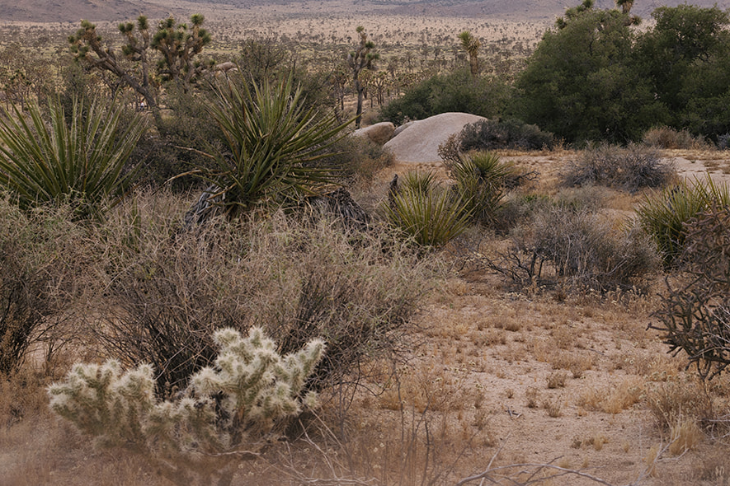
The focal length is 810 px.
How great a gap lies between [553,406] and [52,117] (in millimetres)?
5783

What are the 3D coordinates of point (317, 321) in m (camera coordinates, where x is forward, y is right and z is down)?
(5.42, -0.31, 0.51)

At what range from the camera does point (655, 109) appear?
25783mm

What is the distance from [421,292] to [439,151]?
15497 mm

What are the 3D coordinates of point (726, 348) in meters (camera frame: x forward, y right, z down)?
(5.56, 2.46, 0.71)

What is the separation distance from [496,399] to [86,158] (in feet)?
15.9

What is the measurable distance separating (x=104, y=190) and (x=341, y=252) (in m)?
3.75

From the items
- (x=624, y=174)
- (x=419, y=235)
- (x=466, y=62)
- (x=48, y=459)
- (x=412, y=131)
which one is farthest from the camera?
(x=466, y=62)

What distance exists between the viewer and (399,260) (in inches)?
250

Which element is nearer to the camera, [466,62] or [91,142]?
[91,142]

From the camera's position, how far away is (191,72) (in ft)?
97.8

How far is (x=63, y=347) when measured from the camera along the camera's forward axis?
6.72 meters

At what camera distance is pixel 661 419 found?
5713mm

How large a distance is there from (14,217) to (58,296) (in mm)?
952

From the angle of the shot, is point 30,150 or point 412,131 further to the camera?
point 412,131

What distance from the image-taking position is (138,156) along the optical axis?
14349mm

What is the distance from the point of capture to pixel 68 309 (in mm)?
6297

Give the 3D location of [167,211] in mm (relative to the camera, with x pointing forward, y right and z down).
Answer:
(7639, -1856, -306)

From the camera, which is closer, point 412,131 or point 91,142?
point 91,142

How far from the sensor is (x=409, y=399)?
6.07m

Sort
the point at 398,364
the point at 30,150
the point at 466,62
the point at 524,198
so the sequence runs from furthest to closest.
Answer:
the point at 466,62, the point at 524,198, the point at 30,150, the point at 398,364

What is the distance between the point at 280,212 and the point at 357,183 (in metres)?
10.7

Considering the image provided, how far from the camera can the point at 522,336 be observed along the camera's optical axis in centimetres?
847
